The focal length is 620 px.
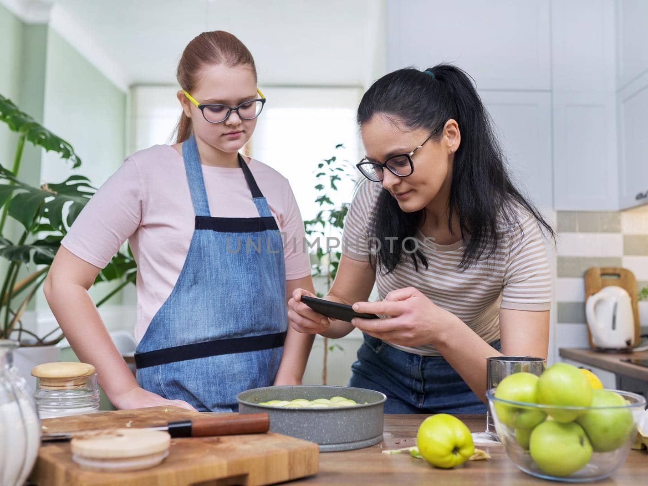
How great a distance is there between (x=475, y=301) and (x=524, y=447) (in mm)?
688

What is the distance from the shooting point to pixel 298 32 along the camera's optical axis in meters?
4.87

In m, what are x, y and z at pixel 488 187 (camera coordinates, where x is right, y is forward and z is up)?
(0.36, 1.33, 0.12)

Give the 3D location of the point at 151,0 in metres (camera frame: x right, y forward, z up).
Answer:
(-1.22, 4.39, 1.71)

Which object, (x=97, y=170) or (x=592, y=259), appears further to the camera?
(x=97, y=170)

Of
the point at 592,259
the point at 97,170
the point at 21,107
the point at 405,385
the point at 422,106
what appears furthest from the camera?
the point at 97,170

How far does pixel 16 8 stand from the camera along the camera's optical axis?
14.5 feet

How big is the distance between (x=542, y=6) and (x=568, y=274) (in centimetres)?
137

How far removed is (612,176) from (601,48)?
656 mm

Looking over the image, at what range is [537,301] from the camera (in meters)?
1.27

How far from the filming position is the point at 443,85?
1341 millimetres

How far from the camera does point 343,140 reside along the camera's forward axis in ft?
18.3

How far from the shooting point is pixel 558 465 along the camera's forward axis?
2.37ft

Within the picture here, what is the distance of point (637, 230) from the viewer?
3.21m

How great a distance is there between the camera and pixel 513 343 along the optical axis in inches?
49.4

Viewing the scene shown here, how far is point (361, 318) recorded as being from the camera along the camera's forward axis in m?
1.12

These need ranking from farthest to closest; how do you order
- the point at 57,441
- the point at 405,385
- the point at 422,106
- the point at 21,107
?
the point at 21,107
the point at 405,385
the point at 422,106
the point at 57,441

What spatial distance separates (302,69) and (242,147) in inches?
161

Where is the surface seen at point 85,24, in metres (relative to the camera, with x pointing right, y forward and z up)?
(-1.86, 4.84, 1.70)

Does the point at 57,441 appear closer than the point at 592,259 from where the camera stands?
Yes

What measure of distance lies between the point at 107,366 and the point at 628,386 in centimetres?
206

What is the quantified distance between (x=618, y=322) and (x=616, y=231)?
1.73 ft

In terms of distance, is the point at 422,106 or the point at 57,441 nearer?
the point at 57,441
